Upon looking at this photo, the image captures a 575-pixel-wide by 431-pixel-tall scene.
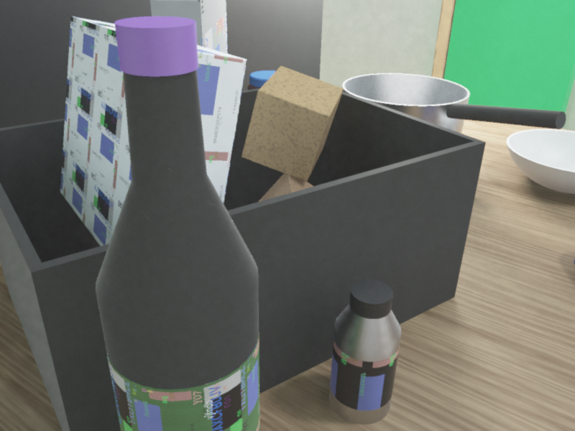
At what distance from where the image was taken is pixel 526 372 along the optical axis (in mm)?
462

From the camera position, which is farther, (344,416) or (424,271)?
(424,271)

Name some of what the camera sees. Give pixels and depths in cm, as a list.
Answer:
- bottle [175,256]: 22.1 cm

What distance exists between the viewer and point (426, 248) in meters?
0.491

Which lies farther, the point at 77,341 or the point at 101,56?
the point at 101,56

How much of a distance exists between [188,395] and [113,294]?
57 mm

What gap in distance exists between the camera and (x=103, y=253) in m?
0.304

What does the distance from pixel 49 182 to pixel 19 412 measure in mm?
216

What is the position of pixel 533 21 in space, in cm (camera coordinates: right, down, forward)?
(131.2, -103.3, 285.8)

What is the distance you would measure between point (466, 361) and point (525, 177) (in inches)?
18.30

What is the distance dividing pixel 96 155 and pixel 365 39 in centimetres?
326.3

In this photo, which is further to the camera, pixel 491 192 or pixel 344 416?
pixel 491 192

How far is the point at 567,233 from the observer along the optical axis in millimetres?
681

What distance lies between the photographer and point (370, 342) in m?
0.375

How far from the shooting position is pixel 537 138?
0.880 meters

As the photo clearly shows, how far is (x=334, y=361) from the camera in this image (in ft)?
1.322

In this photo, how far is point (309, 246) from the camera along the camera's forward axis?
1.312 ft

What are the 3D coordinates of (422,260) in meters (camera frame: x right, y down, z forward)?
(0.125, 0.041, 0.495)
